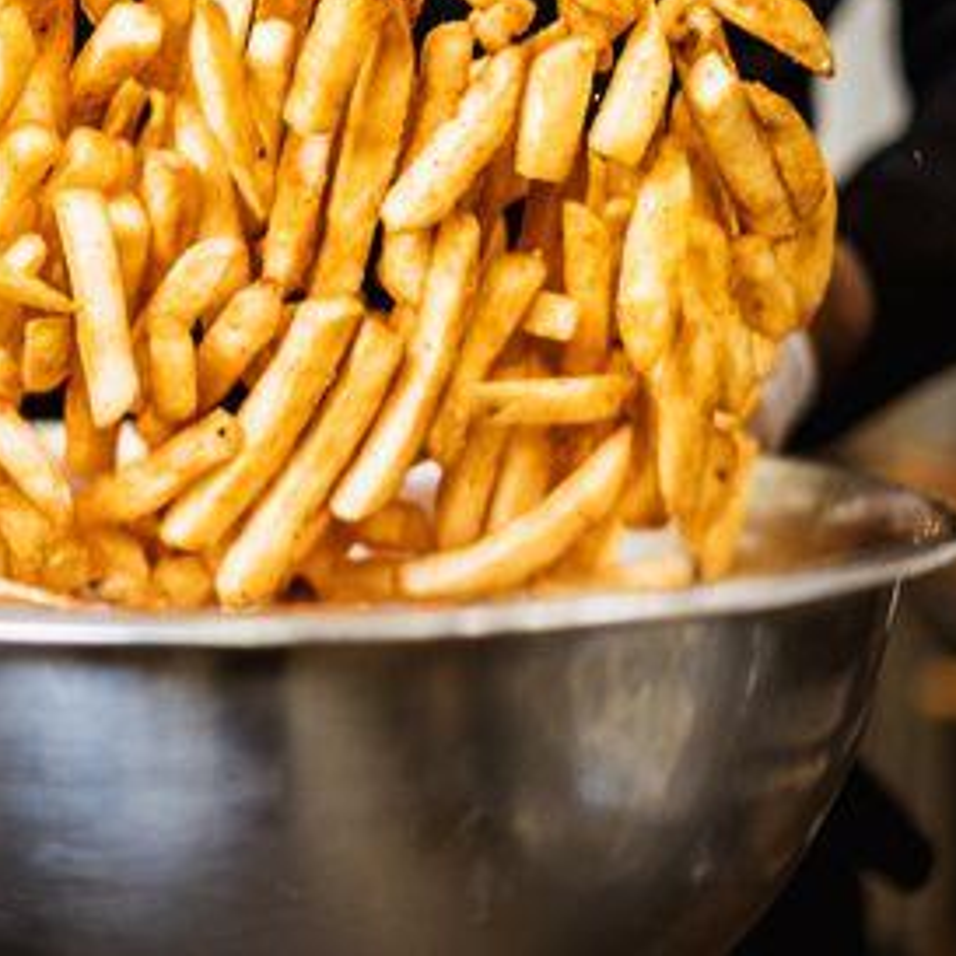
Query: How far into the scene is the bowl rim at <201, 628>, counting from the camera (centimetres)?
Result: Approx. 104.2 centimetres.
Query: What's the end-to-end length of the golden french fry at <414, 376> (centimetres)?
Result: Approx. 9.2 centimetres.
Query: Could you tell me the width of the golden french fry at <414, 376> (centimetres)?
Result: Approx. 1.2 centimetres.
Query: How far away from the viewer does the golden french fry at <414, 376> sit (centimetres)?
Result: Approx. 115.8 centimetres.
